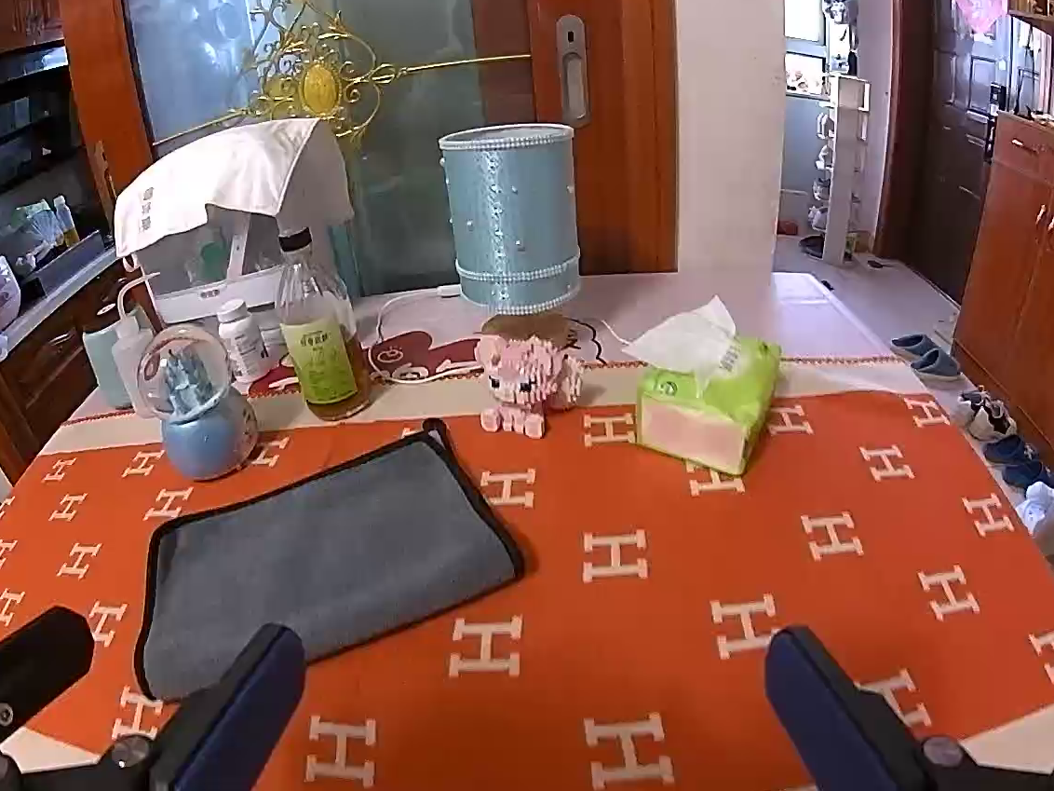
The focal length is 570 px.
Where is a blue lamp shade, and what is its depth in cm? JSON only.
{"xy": [509, 179], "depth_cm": 48.5}
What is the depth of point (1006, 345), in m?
1.492
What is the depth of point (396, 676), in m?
0.347
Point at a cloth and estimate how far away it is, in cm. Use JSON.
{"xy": [312, 557], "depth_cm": 41.6}
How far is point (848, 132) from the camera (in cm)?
225.9
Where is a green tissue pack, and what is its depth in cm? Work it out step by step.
Position in the image: (710, 423)
Edge pixels: (643, 373), (766, 414)
Size in pixels = √((766 - 643)² + (414 - 373)²) = 130 px
Actual size ≈ 10.9 cm
Distance from the camera = focal length × actual size / size in pixels = 570 × 10.9 / 130 = 47.8 cm
